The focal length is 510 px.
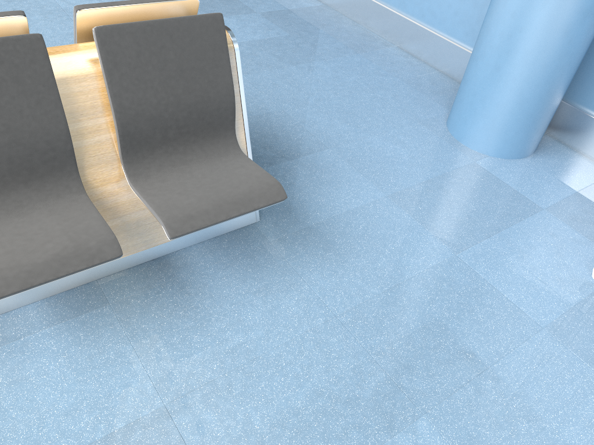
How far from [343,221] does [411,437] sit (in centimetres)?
109

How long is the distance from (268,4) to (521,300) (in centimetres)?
355

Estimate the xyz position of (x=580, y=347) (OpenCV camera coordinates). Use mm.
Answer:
(1164, 516, 2113)

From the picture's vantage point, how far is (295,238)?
2.39 metres

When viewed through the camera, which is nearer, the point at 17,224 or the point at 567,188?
the point at 17,224

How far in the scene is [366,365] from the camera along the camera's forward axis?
1.92 meters

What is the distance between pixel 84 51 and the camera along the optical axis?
1817 mm

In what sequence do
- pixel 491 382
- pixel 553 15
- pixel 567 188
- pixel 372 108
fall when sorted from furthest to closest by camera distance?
pixel 372 108
pixel 567 188
pixel 553 15
pixel 491 382

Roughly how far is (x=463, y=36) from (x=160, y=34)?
2.70 m

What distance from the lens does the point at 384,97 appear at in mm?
3576

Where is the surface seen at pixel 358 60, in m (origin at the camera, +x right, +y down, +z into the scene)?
(0.48, -1.26, 3.99)

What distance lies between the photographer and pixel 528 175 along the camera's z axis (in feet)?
10.0

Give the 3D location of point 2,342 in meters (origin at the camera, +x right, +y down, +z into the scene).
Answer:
(-1.03, 0.42, 1.80)

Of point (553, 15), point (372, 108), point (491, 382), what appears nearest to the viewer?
point (491, 382)

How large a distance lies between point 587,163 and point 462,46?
49.4 inches

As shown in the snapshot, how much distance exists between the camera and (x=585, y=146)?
330cm

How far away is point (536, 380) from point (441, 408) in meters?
0.43

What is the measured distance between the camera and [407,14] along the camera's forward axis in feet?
13.6

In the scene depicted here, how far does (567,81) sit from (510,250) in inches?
43.9

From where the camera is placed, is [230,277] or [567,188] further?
[567,188]

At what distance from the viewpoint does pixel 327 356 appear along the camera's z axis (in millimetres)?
1925

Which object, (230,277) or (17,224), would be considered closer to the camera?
(17,224)

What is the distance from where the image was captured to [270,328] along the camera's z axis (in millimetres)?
1986
